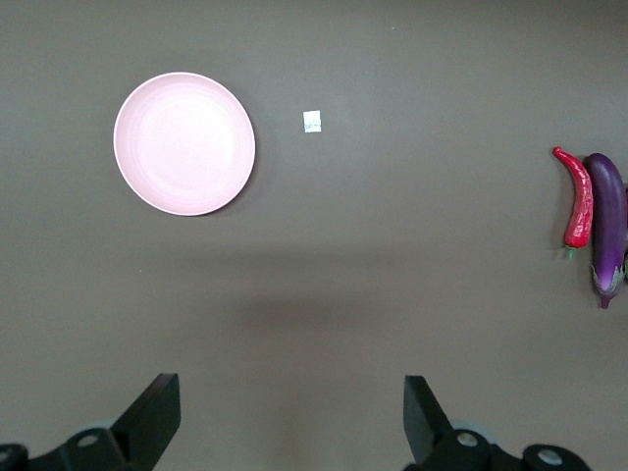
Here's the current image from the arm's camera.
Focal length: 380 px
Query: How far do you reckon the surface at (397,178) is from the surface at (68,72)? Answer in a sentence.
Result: In the real scene, the surface at (397,178) and the surface at (68,72) are separated by 49.8 cm, point to point.
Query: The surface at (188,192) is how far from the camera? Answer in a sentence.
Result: The surface at (188,192) is at a depth of 56.7 cm.
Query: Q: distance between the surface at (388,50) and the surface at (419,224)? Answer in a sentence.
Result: A string stretched from the surface at (388,50) to the surface at (419,224) would measure 25.9 cm.
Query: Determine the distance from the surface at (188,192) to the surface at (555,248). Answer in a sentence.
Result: The straight-line distance between the surface at (188,192) and the surface at (555,248) is 58.0 cm.
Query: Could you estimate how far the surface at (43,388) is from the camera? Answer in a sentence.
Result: The distance from the camera to the surface at (43,388) is 61.0 cm.
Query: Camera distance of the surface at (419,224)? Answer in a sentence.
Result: The distance from the camera to the surface at (419,224) is 58.8 cm.
